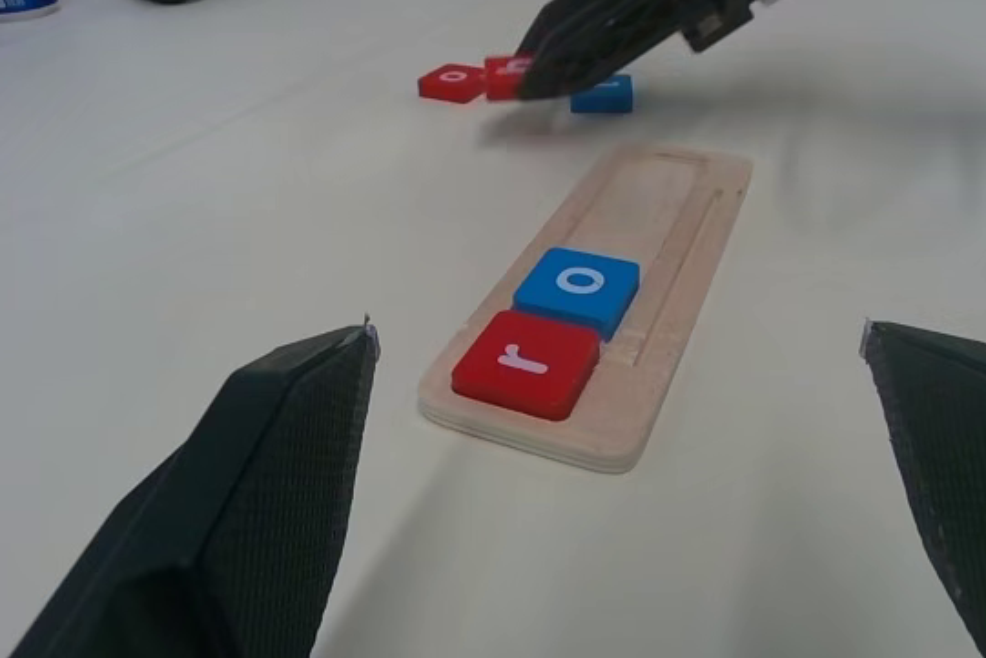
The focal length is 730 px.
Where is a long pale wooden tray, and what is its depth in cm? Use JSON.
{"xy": [651, 206], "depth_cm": 30.3}
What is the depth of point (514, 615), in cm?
15.7
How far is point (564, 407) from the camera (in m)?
0.202
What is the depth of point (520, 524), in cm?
17.8
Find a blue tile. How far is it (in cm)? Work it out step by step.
Pixel: (578, 288)
Edge pixels: (532, 272), (627, 304)
Apparent span = √((627 − 532)² + (304 − 272)²) = 100 px
Physical span ≈ 3.5 cm
Distance from the camera = focal length × physical span / apparent span = 730 × 3.5 / 100 = 25.6 cm
